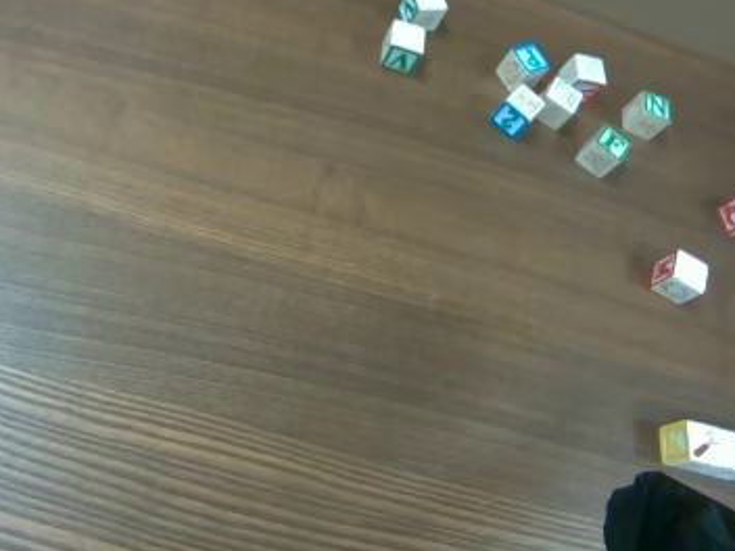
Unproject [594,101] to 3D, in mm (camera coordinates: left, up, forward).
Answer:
(-219, 171, 686)

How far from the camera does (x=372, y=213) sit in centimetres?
54.4

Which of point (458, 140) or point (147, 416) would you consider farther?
point (458, 140)

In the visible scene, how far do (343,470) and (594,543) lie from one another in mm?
189

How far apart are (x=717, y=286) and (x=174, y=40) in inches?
20.52

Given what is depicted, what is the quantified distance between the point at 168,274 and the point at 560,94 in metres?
0.388

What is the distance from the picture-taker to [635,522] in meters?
0.097

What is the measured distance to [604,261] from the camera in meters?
0.604

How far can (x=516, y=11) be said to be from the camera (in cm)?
70.5

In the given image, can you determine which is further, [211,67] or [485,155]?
[485,155]

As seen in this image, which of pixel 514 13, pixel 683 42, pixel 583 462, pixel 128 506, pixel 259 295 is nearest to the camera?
pixel 128 506

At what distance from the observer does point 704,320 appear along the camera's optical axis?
615mm

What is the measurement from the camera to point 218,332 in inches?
18.15

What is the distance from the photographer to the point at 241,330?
0.467m

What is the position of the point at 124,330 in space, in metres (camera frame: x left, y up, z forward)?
(0.163, -0.037, 0.439)

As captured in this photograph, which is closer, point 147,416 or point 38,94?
point 147,416

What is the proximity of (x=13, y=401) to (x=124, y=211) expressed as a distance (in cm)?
15.1

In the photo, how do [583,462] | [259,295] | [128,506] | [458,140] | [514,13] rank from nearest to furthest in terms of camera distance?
[128,506] → [259,295] → [583,462] → [458,140] → [514,13]

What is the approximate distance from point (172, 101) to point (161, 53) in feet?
0.159

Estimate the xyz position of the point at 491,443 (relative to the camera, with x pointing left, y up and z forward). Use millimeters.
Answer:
(-87, -120, 498)

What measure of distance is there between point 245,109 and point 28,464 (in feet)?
1.021

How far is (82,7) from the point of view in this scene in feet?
1.742

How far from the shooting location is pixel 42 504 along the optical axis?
38.2cm
